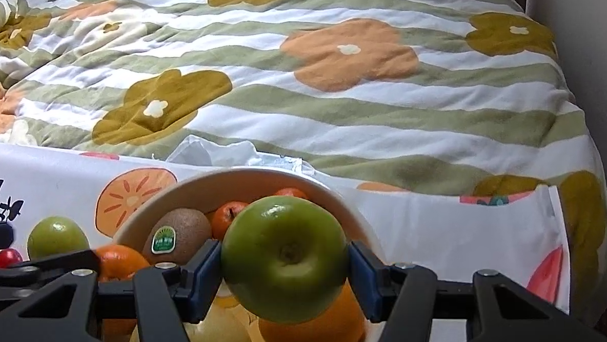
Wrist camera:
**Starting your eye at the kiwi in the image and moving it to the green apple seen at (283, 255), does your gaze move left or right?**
right

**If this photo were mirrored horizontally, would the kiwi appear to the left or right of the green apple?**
right

